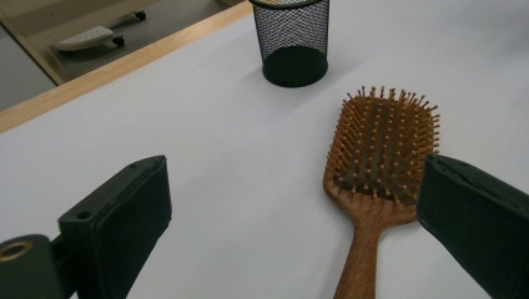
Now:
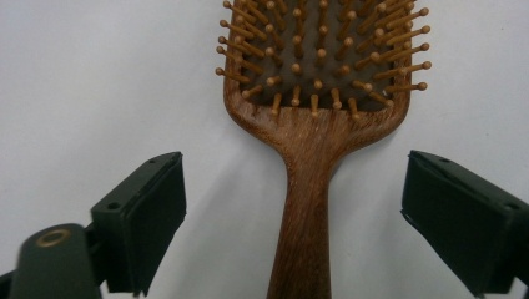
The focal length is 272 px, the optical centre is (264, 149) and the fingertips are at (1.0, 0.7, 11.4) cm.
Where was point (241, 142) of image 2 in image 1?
[326, 211]
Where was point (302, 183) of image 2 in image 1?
[363, 234]
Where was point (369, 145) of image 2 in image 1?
[406, 224]
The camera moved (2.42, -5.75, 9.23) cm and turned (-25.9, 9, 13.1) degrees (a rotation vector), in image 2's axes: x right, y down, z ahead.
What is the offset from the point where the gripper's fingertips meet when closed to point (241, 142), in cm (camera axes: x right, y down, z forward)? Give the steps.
Match in image 1: (326, 211)
Lens distortion: small
Without the rotation = (326, 211) rotated by (25.9, -9, -13.1) degrees = (280, 76)
Parallax in y = 76 − 142 = -66 px
Pixels from centre = 76 − 149 = -73 px
Depth = (focal length × move down − pixels from centre × move ahead) ÷ parallax = (272 × (-5.75) − (-73) × 9.23) ÷ (-66) = (-1564 − (-673.79)) ÷ (-66) = -890.21 ÷ (-66) = 13.5 cm
Right of the camera = (x − centre x) × depth ÷ focal length = (241 − 264) × 13.5 ÷ 272 = -1.1 cm
Down from the camera = (y − centre y) × depth ÷ focal length = (142 − 149) × 13.5 ÷ 272 = -0.3 cm
From the fingertips = (right, down, depth) − fingertips = (-1.1, -0.3, 13.5) − (1.0, 0.7, 11.4) = (-2.1, -1.0, 2.1) cm
Between the fingers? no
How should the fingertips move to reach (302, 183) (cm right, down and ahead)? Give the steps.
Match in image 1: (363, 234)
Lens distortion: small
Without the rotation = (363, 234) rotated by (25.9, -9, -13.1) degrees = (317, 90)
Parallax in y = 90 − 183 = -93 px
Pixels from centre = 90 − 149 = -59 px
Depth = (focal length × move down − pixels from centre × move ahead) ÷ parallax = (272 × (-5.75) − (-59) × 9.23) ÷ (-93) = (-1564 − (-544.57)) ÷ (-93) = -1019.43 ÷ (-93) = 11.0 cm
Right of the camera = (x − centre x) × depth ÷ focal length = (302 − 264) × 11.0 ÷ 272 = 1.5 cm
Down from the camera = (y − centre y) × depth ÷ focal length = (183 − 149) × 11.0 ÷ 272 = 1.4 cm
From the fingertips = (right, down, depth) − fingertips = (1.5, 1.4, 11.0) − (1.0, 0.7, 11.4) = (0.5, 0.7, -0.4) cm
Between the fingers? yes
